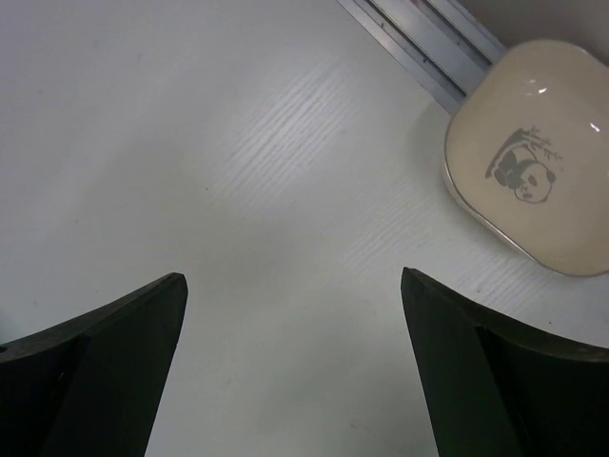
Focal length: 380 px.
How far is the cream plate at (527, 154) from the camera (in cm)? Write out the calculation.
Physical size ~ 14.8 cm
Opposite edges: (526, 44), (526, 253)
Size in the image = 253 - 44 = 209 px
Distance from the camera = focal length * physical size / size in the image = 380 * 14.8 / 209 = 26.9 cm
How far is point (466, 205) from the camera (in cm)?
26.5
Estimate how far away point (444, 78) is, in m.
0.284
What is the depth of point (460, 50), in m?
0.282
